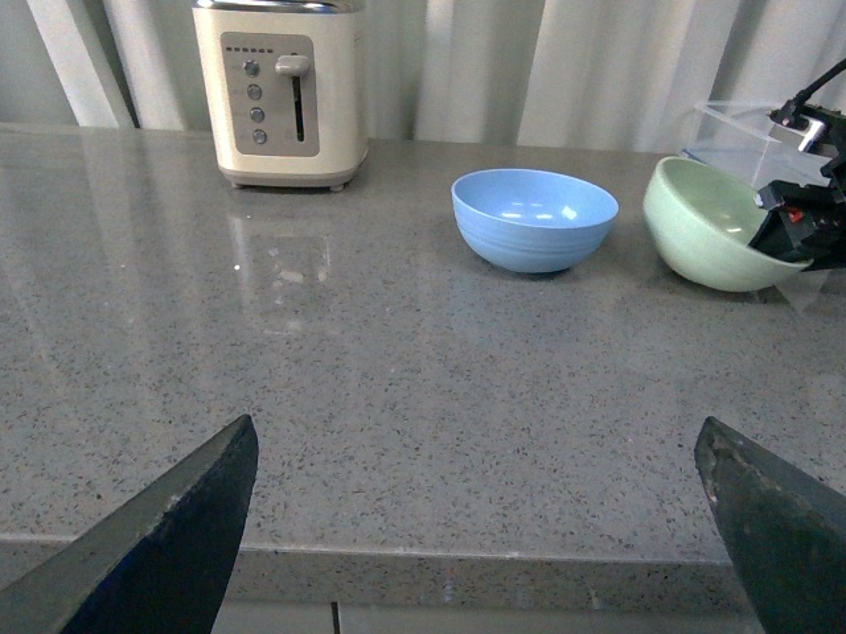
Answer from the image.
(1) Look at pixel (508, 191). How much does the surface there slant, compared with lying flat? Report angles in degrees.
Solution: 72
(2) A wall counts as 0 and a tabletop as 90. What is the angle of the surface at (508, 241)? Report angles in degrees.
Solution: 16
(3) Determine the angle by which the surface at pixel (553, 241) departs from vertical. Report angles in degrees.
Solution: 12
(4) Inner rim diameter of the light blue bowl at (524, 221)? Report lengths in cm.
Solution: 12.9
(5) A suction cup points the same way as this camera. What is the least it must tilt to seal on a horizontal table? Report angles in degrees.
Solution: 58
